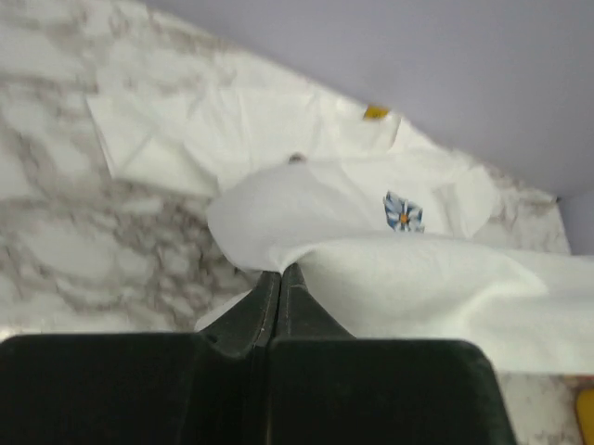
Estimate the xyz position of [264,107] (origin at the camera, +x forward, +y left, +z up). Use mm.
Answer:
(521, 50, 172)

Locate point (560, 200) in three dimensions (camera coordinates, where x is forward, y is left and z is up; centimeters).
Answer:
(88.8, -64.4, 6.5)

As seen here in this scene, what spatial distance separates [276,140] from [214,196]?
0.132m

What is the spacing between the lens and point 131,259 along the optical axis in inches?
14.33

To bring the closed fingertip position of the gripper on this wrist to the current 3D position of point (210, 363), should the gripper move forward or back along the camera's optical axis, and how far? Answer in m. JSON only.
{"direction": "back", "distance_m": 0.108}

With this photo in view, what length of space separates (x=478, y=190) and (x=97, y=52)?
66.3 cm

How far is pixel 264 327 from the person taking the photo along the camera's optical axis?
3.29 inches

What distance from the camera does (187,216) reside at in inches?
16.04

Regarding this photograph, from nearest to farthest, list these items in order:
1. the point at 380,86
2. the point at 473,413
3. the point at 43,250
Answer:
the point at 473,413 < the point at 43,250 < the point at 380,86

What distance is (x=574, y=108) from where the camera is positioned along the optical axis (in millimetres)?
616

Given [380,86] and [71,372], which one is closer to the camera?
[71,372]

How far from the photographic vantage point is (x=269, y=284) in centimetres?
11.8

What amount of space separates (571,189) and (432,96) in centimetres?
48.2

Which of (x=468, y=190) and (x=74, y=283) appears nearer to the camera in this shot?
(x=74, y=283)

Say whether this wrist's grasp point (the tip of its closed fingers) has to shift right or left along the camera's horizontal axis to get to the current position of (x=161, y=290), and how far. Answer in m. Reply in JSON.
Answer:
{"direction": "left", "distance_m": 0.134}

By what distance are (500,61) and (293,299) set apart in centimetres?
60.2

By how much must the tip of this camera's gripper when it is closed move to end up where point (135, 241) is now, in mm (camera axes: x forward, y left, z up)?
(223, 162, 4)

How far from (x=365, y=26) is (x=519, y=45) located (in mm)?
226

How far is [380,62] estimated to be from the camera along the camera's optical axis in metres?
0.558

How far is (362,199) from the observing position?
54.3 centimetres

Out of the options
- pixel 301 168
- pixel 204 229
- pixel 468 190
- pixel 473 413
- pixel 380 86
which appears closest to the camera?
pixel 473 413

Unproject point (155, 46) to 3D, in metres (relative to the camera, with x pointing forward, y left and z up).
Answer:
(0.469, 0.188, 0.235)

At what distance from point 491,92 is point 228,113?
0.433 m

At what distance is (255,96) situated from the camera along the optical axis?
51.9 cm

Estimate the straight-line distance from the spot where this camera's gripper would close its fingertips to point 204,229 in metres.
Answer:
0.282

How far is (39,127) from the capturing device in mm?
367

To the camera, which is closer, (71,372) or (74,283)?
(71,372)
